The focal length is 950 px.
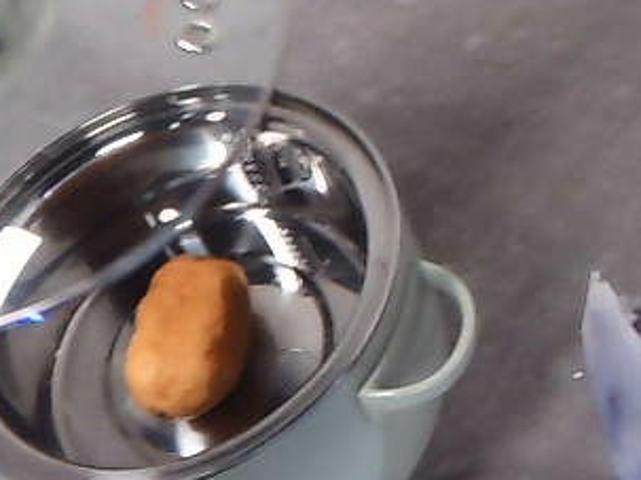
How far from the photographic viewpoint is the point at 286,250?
0.565 m

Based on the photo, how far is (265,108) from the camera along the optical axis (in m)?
0.500

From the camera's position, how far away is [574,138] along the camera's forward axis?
24.34 inches

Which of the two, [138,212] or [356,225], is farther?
[138,212]

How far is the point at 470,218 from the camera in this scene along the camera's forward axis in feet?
1.968

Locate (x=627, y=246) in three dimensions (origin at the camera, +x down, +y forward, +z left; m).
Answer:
(0.003, 0.562, -0.175)

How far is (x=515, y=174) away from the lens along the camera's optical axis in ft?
2.008

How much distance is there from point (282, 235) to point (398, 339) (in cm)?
15.1

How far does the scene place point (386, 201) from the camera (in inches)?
17.84

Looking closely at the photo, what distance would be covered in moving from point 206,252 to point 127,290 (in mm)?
52

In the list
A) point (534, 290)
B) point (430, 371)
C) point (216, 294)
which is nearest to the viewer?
point (430, 371)

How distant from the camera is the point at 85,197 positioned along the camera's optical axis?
21.00 inches

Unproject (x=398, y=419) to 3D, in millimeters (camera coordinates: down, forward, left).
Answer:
(80, 442, -35)

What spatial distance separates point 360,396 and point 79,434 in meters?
0.191

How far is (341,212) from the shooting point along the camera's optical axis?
505mm

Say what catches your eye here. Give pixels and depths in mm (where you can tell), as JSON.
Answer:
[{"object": "lid", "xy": [58, 39]}, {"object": "steamer", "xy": [388, 368], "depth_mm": 420}, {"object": "brown potato", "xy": [187, 333], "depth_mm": 474}]

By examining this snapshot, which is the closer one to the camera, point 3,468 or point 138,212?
point 3,468

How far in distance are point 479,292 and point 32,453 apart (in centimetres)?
26.8
